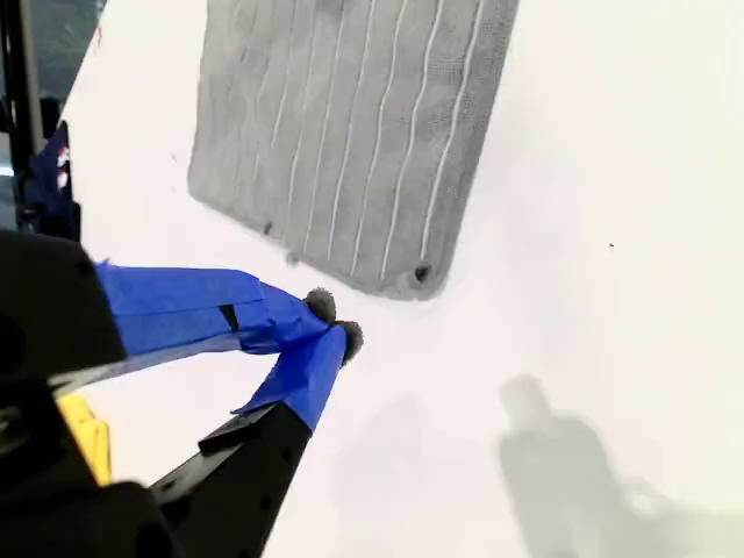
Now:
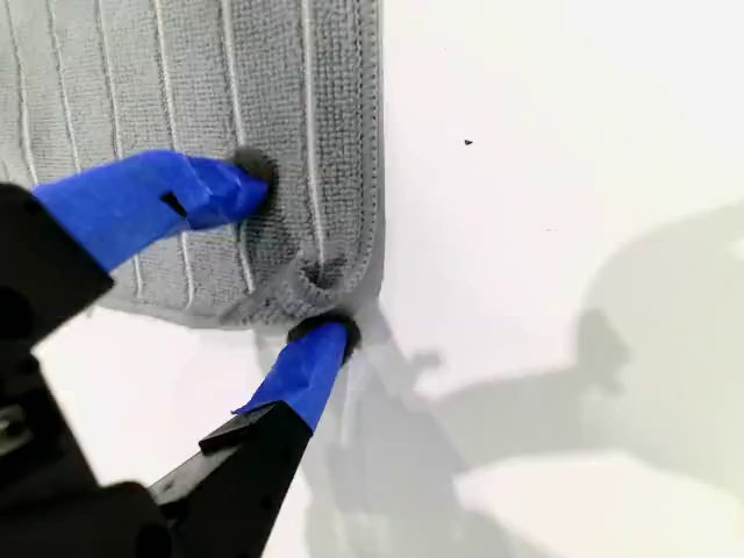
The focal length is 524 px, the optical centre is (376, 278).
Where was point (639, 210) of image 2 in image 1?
out of view
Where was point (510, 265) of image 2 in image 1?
[656, 359]
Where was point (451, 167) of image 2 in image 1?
[634, 286]
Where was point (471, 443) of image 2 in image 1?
[592, 468]
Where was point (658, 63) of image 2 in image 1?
out of view
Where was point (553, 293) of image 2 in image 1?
[680, 386]
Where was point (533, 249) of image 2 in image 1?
[674, 354]
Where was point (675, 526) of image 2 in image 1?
out of view
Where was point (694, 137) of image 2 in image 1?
out of view
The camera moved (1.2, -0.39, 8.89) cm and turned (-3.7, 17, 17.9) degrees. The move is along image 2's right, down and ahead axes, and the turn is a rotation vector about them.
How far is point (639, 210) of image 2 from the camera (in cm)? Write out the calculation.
In image 1: out of view, so can't triangulate
Depth: about 11.0 cm
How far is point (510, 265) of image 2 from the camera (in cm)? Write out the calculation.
In image 1: (656, 359)
Lens distortion: small
Corrected for the turn = (656, 359) rotated by (3.7, -17, -17.9) degrees = (485, 261)
Parallax in x = 485 - 510 = -25 px
Pixels from centre = 485 - 376 = 109 px
Depth = (focal length * move right - pixels from centre * move ahead) / parallax = (524 * 1.2 - 109 * 8.89) / (-25) = (628.8 - 969.01) / (-25) = -340.21 / (-25) = 13.6 cm
